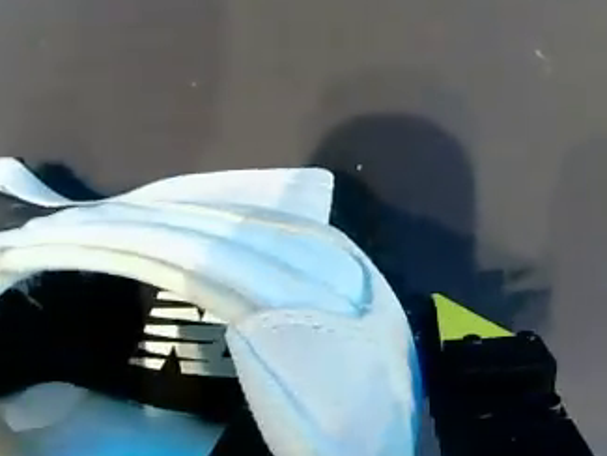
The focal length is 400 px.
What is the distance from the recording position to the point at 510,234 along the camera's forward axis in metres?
0.14

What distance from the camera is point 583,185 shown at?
132 millimetres

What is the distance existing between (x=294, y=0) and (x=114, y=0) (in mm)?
102

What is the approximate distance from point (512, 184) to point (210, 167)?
0.414 feet

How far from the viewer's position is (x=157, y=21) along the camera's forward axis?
160 mm

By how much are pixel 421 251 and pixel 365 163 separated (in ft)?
0.14

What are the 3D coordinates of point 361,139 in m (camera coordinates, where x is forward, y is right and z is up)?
(0.149, 0.022, 0.034)

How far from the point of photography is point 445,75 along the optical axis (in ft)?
0.45

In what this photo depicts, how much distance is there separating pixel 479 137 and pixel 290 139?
2.96 inches

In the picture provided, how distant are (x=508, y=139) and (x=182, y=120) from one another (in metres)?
0.14

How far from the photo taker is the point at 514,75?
0.429 feet

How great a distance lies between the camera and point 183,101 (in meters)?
0.16

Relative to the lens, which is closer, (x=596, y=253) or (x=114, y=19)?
(x=596, y=253)

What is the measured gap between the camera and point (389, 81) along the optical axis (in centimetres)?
14.3

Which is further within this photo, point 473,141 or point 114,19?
point 114,19

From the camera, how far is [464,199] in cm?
14.5

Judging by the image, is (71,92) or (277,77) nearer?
(277,77)

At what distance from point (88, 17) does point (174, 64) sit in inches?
2.81

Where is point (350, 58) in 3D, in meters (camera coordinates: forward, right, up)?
(0.144, 0.017, 0.066)

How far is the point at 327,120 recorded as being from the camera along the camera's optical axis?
0.15m

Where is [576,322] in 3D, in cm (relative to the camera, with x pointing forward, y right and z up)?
(14.4, 11.8, -4.9)
